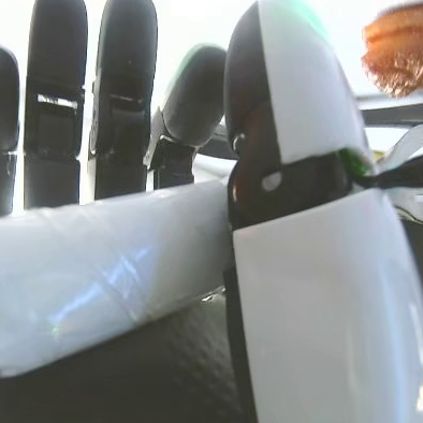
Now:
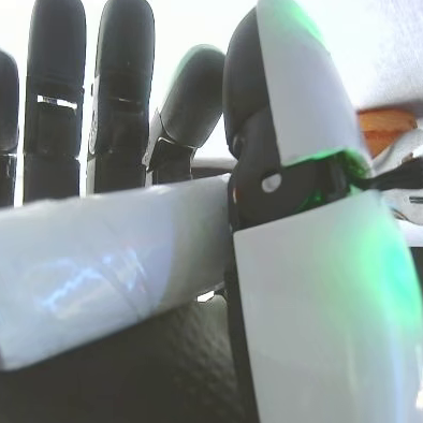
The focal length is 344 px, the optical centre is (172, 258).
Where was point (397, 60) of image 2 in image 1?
out of view
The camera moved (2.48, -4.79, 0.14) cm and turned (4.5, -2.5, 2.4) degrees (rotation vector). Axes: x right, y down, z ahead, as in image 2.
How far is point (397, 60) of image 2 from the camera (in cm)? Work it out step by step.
Same point in image 1: out of view, so can't triangulate
Estimated depth ≈ 13.2 cm
